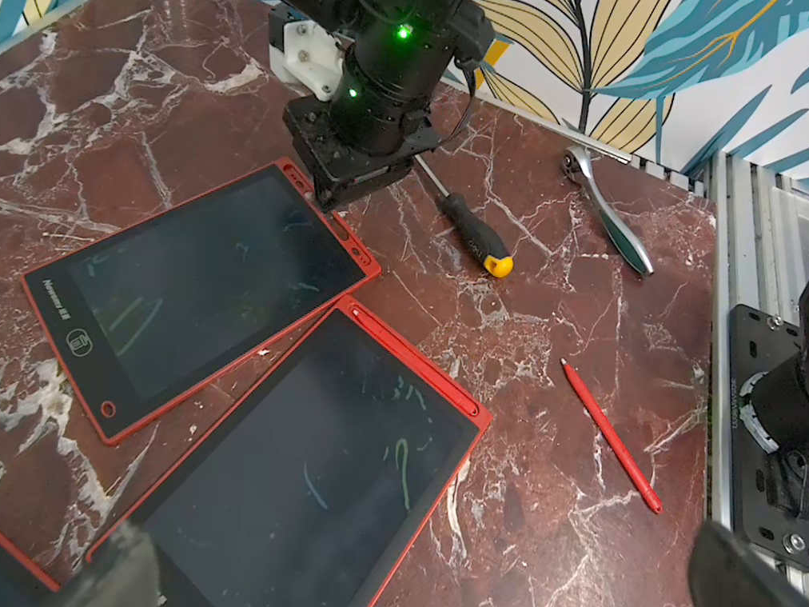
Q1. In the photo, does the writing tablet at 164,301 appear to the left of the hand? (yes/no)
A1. yes

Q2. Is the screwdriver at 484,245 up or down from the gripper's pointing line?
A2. down

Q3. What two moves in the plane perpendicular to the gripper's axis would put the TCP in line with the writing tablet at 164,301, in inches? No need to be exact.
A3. left by 8 inches, then down by 5 inches

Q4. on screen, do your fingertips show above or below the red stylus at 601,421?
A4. below

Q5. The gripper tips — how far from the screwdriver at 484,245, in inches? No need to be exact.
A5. 15 inches

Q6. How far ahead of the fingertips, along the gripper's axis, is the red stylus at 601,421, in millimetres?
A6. 247 millimetres

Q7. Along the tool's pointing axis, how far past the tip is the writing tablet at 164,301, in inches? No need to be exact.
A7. 11 inches

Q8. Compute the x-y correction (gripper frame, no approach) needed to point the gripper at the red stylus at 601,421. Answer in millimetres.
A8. right by 138 millimetres, then down by 214 millimetres

